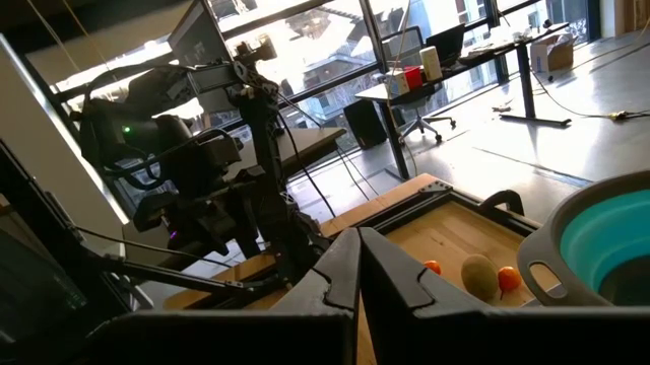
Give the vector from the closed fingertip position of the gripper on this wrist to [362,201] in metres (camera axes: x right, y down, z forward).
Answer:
(0.256, 0.149, 2.775)

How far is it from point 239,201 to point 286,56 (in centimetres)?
350.7

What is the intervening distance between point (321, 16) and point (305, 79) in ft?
2.280

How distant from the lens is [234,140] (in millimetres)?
435

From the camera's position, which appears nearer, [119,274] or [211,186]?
[211,186]

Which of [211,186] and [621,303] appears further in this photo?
[211,186]

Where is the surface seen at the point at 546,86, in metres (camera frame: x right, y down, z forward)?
(2.468, -1.096, 3.734)

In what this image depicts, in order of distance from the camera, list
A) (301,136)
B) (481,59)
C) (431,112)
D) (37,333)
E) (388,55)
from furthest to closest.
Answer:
1. (431,112)
2. (388,55)
3. (481,59)
4. (37,333)
5. (301,136)

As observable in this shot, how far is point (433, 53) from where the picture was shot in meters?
2.419

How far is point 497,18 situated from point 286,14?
7.958ft

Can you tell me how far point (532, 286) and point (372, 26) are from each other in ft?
12.574

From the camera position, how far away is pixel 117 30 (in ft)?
10.763

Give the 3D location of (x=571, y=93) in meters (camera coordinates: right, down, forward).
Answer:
(2.432, -0.898, 3.301)

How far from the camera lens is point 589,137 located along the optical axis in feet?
8.128

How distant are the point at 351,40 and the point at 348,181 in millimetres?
1649

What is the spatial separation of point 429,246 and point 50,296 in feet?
6.004

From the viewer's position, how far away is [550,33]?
104.05 inches

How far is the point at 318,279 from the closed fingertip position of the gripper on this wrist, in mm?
43

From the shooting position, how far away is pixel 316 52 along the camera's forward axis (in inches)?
145.41

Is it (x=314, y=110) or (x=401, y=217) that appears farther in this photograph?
(x=314, y=110)

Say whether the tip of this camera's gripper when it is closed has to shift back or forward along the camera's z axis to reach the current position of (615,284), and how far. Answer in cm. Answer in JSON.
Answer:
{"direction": "forward", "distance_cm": 17.2}

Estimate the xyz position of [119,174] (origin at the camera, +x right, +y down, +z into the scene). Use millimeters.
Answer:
(-251, -9, 386)

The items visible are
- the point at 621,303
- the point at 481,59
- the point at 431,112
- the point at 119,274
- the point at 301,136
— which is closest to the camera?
the point at 621,303

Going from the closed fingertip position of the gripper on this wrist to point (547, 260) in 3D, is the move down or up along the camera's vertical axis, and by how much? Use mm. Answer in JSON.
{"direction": "down", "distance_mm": 39}

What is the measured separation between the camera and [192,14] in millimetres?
1067

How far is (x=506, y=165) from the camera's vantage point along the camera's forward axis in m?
2.559

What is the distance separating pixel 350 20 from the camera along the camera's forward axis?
3660 millimetres
